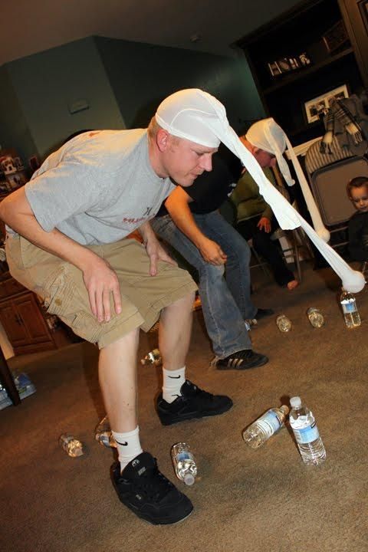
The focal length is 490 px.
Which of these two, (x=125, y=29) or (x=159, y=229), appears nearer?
(x=159, y=229)

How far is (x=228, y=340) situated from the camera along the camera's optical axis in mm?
2131

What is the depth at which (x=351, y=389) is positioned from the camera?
1572 millimetres

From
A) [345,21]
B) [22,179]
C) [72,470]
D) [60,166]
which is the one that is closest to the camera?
[60,166]

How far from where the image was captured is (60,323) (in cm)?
495

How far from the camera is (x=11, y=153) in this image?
5141 mm

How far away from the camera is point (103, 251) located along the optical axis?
1.50m

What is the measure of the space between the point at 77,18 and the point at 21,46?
2.00 ft

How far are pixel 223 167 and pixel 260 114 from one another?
6.27 meters

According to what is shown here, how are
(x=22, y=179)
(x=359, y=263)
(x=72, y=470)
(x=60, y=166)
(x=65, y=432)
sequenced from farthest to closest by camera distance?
(x=22, y=179)
(x=359, y=263)
(x=65, y=432)
(x=72, y=470)
(x=60, y=166)

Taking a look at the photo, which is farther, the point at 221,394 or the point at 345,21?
the point at 345,21

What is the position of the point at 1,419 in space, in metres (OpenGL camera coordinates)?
(-1.04, -0.82, -2.80)

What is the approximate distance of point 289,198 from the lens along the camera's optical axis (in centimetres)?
364

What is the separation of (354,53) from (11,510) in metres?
3.94

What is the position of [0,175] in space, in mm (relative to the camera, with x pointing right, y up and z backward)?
(-1872, 1028, -5012)

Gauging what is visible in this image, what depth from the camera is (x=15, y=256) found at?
1.43 meters

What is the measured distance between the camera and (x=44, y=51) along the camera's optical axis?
4.96 m

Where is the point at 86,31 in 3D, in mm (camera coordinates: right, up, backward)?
(-959, 2402, -4820)

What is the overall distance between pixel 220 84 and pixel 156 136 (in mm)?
6427

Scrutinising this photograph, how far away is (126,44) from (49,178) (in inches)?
187

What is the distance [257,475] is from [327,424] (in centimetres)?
27

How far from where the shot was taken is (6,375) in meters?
2.96
